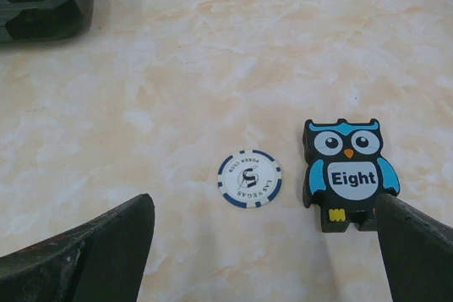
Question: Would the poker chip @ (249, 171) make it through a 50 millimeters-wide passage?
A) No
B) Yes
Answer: B

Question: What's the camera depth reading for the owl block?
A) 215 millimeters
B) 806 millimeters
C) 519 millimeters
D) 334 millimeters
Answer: A

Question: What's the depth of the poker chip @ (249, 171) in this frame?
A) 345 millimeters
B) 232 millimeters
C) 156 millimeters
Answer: B

